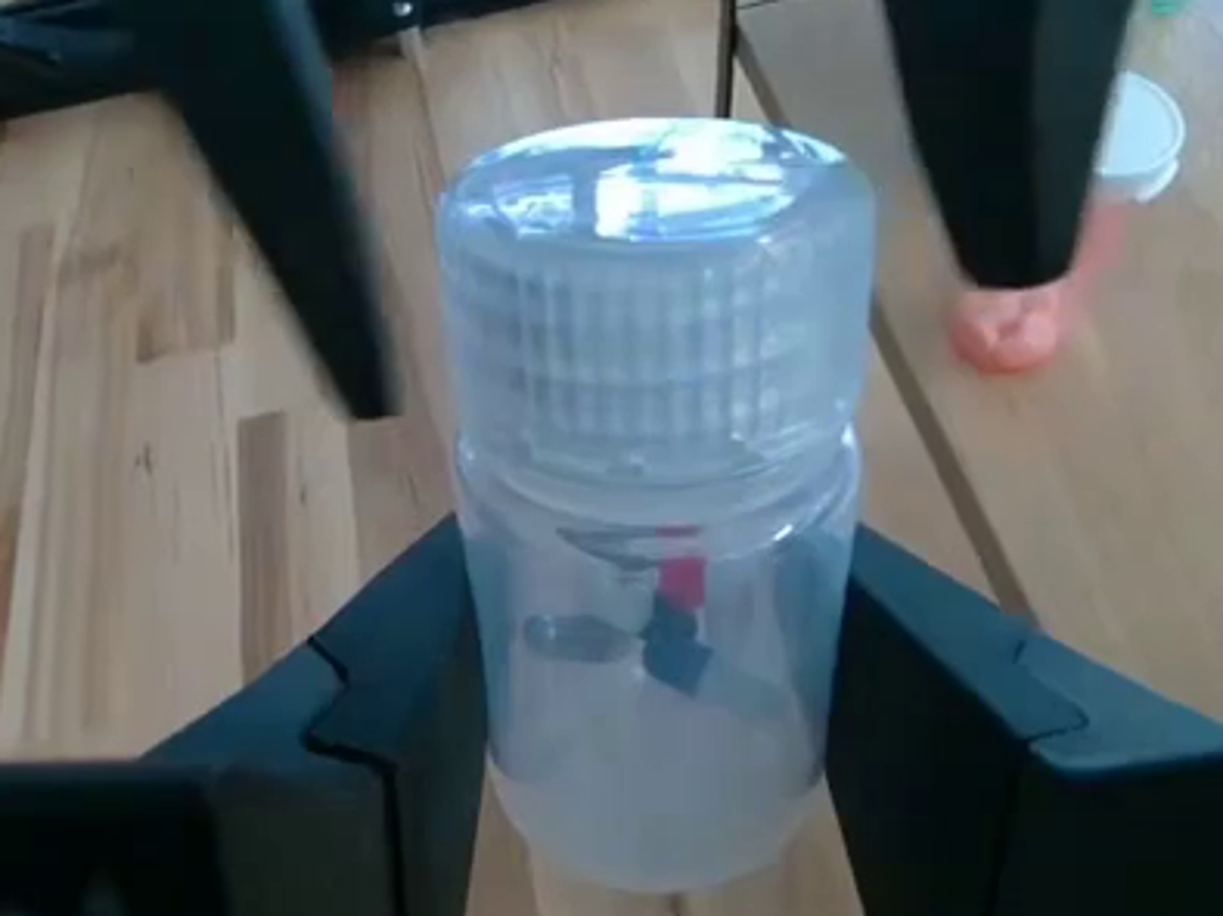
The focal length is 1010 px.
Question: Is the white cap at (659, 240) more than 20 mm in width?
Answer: Yep

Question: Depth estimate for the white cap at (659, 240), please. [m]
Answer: 0.074 m

